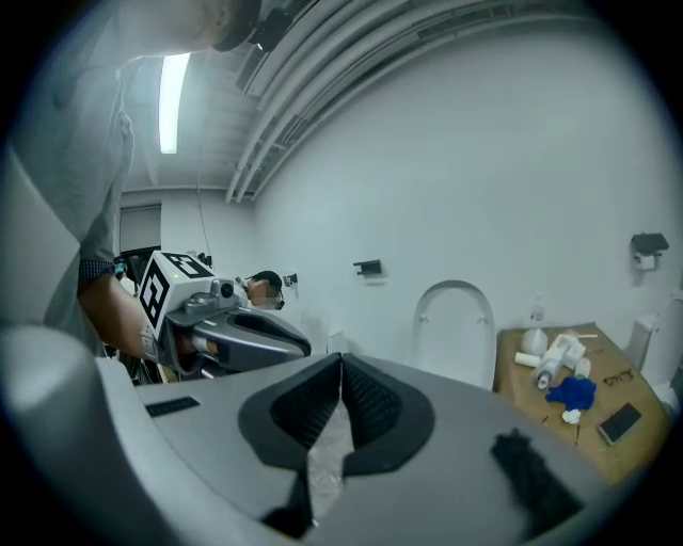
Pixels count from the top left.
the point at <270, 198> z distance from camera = 6.7 ft
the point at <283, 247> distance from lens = 6.4 ft
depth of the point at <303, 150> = 4.8 ft
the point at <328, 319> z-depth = 5.2 ft
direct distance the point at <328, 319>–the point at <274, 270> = 3.9 ft
